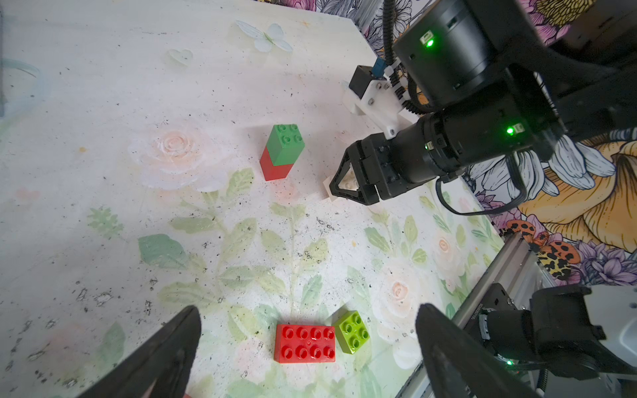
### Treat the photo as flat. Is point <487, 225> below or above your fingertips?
above

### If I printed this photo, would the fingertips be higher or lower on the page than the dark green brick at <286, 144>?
lower

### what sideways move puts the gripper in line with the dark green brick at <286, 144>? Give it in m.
0.030 m to the left

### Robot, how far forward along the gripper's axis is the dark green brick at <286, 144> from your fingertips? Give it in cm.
roughly 19.7 cm

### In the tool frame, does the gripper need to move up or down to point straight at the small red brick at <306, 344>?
down

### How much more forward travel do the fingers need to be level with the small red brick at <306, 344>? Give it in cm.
roughly 8.1 cm

